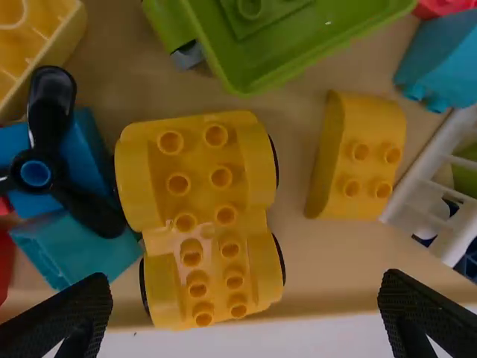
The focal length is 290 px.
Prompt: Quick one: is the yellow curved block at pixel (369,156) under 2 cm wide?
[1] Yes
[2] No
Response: 2

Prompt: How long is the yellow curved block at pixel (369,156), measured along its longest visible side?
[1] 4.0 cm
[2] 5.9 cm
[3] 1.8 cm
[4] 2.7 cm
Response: 2

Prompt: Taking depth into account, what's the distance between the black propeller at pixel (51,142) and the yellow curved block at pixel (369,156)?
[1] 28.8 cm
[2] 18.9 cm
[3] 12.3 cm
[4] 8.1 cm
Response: 3

